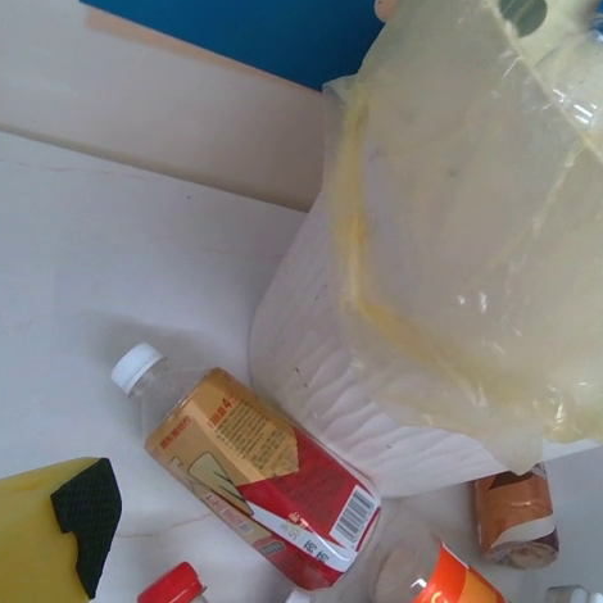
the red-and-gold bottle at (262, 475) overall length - 18.0 centimeters
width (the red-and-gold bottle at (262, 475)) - 6.7 centimeters
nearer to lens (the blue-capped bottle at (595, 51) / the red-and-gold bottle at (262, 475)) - The red-and-gold bottle
